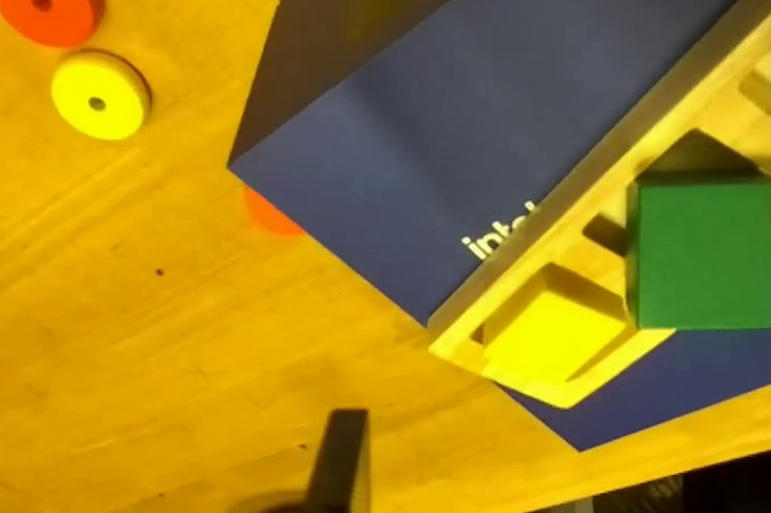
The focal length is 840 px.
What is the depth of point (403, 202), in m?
0.222
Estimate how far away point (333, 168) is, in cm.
21.5
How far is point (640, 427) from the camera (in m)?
0.300
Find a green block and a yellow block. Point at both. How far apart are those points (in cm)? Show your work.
Green block: at (703, 259), depth ≈ 19.1 cm
Yellow block: at (556, 324), depth ≈ 23.4 cm
Offset in the image plane ≈ 3.1 cm
Depth offset = 23.4 − 19.1 = 4.3 cm
Total distance = √(offset in the image plane² + depth offset²) = √(3.1² + 4.3²) = 5.3 cm
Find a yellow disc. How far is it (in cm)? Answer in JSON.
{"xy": [97, 89], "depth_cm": 33.5}
